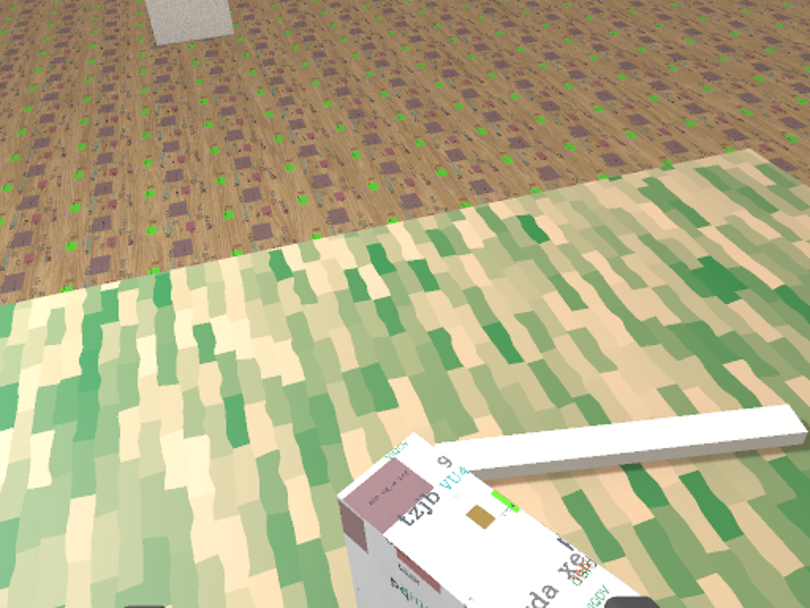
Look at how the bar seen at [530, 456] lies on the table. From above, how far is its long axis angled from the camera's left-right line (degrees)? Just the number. 6
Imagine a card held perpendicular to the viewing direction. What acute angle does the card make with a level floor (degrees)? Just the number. 51
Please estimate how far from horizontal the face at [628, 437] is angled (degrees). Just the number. 0
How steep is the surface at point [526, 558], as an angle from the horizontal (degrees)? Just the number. 0
